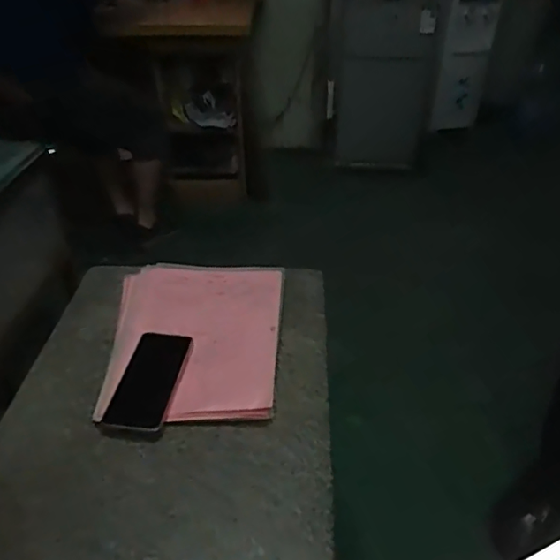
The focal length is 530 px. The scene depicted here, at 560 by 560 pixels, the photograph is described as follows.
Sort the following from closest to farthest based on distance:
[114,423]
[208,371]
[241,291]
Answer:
[114,423]
[208,371]
[241,291]

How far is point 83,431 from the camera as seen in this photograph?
0.660m

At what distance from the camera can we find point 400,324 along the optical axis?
2.336 m

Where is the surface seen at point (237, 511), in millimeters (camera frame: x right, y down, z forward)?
(-47, 253, 578)

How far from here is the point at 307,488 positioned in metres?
0.600

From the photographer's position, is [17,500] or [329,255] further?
[329,255]

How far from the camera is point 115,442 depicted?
0.650 m

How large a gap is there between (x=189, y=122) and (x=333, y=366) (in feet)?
4.081

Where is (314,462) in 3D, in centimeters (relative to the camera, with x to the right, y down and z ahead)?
(4.0, 21.6, 62.7)

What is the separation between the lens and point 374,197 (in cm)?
226.1

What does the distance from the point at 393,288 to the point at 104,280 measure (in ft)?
5.304

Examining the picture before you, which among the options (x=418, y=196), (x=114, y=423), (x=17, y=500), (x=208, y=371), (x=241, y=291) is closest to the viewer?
(x=17, y=500)

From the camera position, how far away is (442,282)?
2.299 meters

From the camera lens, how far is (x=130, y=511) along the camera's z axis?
0.577m

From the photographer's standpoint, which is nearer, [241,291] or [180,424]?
[180,424]

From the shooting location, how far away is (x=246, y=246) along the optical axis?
7.432ft

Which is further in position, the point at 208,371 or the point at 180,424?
the point at 208,371

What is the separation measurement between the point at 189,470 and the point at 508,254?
1.965 metres

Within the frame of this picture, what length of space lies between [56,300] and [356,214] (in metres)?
1.626

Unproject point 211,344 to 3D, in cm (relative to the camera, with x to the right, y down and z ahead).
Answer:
(-10.2, 9.6, 78.4)

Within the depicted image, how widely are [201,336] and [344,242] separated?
61.95 inches

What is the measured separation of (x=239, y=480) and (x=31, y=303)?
1.217 ft

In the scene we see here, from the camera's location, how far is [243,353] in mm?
756
